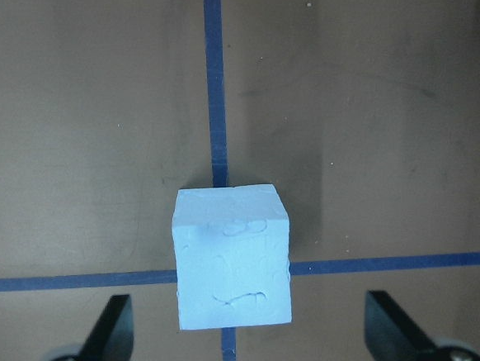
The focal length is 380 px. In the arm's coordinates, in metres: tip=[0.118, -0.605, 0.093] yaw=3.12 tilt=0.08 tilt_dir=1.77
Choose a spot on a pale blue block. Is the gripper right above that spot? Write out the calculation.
Pale blue block: pixel (229, 230)
Spot straight below the gripper: (240, 264)
Error right in the picture ≈ -0.005 m
Error up in the picture ≈ 0.019 m
Picture right, in the arm's axes = (cos(yaw), sin(yaw)) = (cos(3.12), sin(3.12)) = (-1.000, 0.022)
Picture up, in the arm's axes = (-sin(yaw), cos(yaw)) = (-0.022, -1.000)
Move = error right · picture right + error up · picture up = -0.005 · (-1.000, 0.022) + 0.019 · (-0.022, -1.000) = (0.005, -0.019) m
Target = tip + move = (0.118, -0.605) + (0.005, -0.019) = (0.123, -0.624) m
Length of the move = √(0.005² + (-0.019)²) = 0.01965 m
Lined up (within 0.02 m)? 0.01965 < 0.02, so yes
